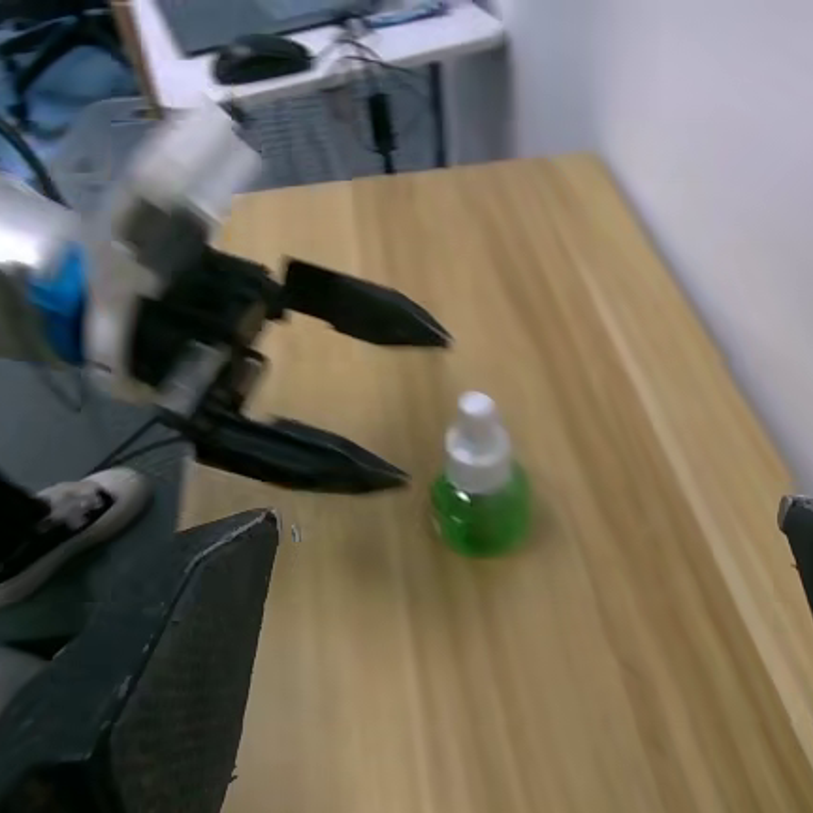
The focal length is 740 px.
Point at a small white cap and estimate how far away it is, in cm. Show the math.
Location: (478, 450)
Endpoints: (446, 443), (510, 443)
Span in pixels = 510 − 446 = 64 px
Physical span ≈ 2.6 cm
Distance = focal length × physical span / span in pixels = 740 × 2.6 / 64 = 30.1 cm
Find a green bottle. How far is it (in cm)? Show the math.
Location: (482, 488)
Endpoints: (441, 474), (526, 474)
Span in pixels = 526 − 441 = 85 px
Physical span ≈ 3.7 cm
Distance = focal length × physical span / span in pixels = 740 × 3.7 / 85 = 32.2 cm
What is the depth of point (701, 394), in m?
0.394
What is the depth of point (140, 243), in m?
0.219
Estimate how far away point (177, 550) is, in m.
0.081
